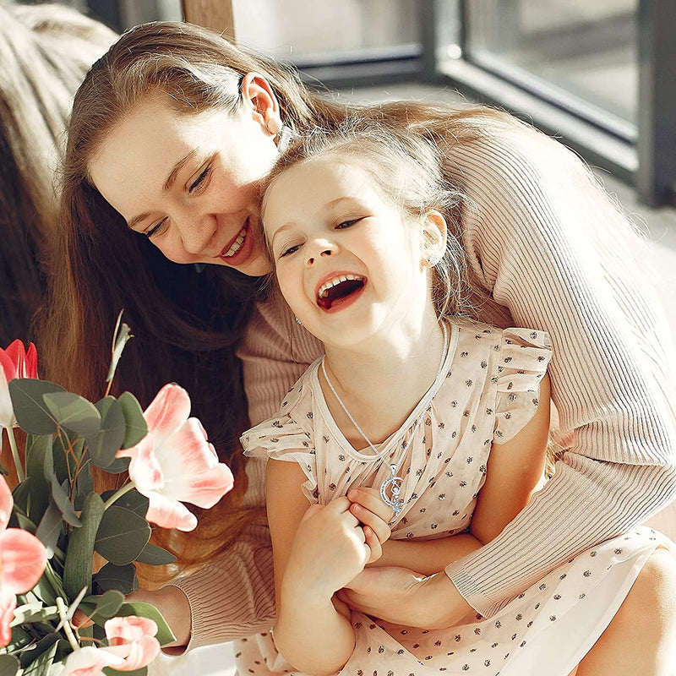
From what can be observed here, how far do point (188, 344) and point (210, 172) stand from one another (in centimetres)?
30

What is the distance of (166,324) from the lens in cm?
133

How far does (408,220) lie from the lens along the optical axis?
1.03 m

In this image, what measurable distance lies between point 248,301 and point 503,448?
0.44 meters

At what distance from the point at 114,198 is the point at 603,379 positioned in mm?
584

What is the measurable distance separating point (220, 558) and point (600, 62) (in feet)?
7.47

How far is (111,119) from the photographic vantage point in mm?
1107

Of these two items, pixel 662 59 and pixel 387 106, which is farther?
pixel 662 59

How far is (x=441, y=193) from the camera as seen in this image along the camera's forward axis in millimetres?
1088

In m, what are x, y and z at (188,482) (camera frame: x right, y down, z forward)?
(-0.10, 0.10, 0.68)

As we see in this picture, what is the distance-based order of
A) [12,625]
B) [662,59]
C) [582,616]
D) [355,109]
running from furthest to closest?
1. [662,59]
2. [355,109]
3. [582,616]
4. [12,625]

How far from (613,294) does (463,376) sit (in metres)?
0.20

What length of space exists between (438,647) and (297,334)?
432 millimetres

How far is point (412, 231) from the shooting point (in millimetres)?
1036

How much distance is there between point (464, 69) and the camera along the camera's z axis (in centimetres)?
372

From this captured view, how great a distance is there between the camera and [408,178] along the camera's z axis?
3.46ft

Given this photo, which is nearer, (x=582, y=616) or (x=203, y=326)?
(x=582, y=616)

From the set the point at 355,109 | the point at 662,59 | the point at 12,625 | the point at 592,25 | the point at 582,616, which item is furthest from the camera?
the point at 592,25

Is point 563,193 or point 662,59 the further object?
point 662,59

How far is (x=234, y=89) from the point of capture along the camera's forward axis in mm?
1151

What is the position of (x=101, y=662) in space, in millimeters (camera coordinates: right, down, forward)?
(-150, 206, 618)

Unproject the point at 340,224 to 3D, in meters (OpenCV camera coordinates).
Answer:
(0.00, -0.12, 0.99)

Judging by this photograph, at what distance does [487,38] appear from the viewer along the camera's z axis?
12.0 ft
